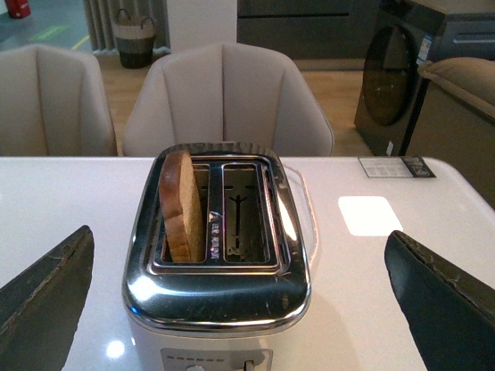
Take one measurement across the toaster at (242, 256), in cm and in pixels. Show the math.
Actual size ≈ 14.9 cm
Endpoints: (127, 256), (306, 256)
Apparent size = 306 − 127 = 179 px
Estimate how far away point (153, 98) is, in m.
0.86
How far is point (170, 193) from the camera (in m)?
0.31
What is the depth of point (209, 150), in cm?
42.6
